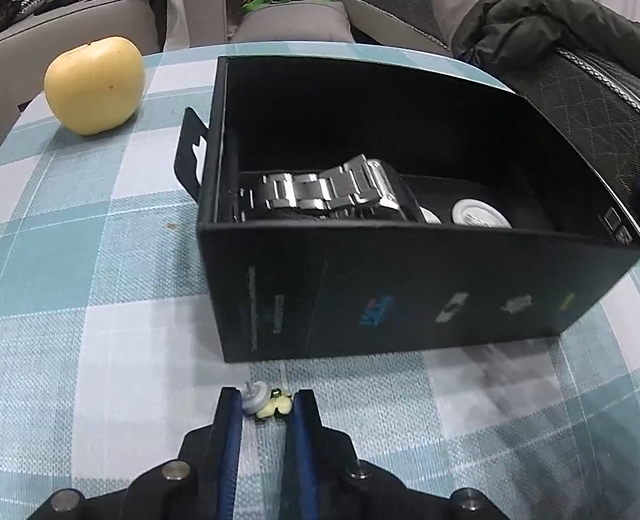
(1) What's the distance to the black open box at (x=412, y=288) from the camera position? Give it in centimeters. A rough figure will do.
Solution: 10 cm
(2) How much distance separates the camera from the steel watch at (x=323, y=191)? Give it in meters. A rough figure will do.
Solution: 0.13 m
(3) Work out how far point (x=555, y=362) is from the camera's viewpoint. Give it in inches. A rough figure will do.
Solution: 6 in
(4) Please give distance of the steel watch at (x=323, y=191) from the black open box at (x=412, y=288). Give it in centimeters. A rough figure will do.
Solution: 5 cm
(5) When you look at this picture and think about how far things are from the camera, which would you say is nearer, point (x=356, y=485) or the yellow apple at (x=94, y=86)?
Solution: Point (x=356, y=485)
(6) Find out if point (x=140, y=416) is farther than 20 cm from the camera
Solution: No
